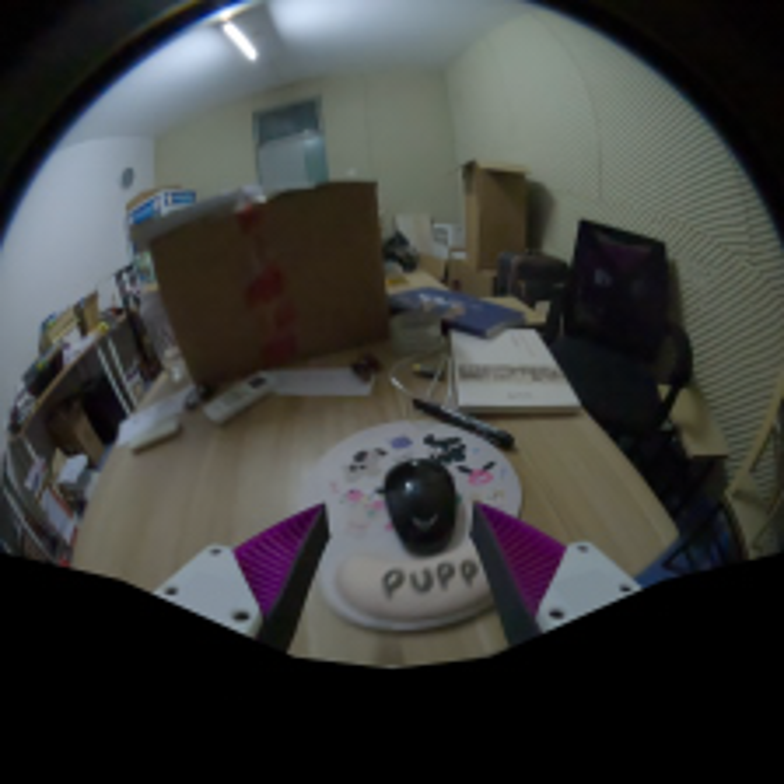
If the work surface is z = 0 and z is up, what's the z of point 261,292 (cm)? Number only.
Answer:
15.0
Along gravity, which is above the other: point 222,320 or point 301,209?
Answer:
point 301,209
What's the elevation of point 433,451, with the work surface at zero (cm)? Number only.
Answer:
0.0
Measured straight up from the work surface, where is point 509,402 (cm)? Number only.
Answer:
1.5
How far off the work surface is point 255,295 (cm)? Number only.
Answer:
14.7
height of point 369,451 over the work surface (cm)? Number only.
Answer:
0.0
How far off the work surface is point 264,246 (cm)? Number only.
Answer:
22.8
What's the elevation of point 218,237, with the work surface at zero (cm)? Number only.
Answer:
26.9
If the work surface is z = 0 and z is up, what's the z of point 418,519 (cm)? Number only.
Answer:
3.8
